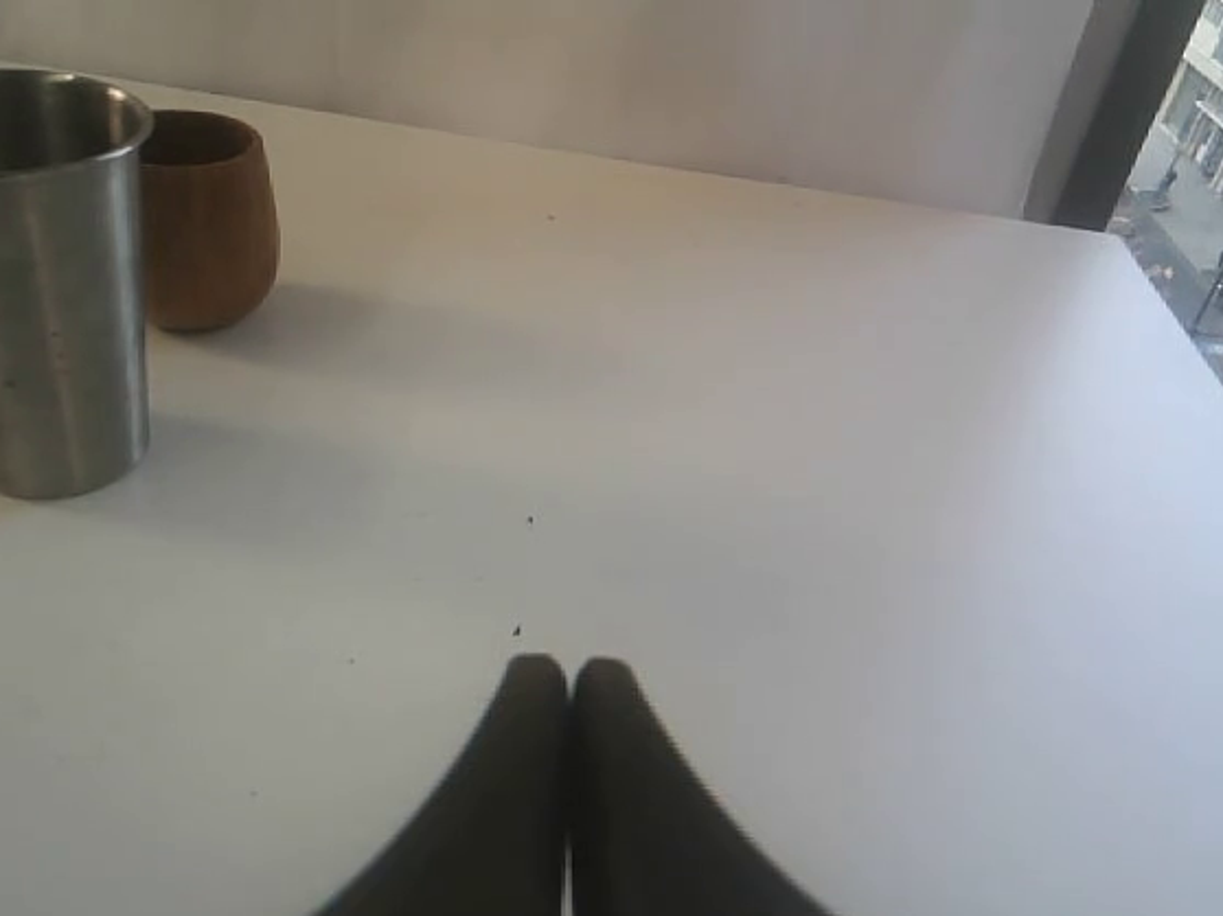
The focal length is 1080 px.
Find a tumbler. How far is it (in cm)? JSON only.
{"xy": [25, 288], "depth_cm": 30.9}
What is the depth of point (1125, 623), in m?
0.376
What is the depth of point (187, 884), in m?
0.256
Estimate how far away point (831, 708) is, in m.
0.325
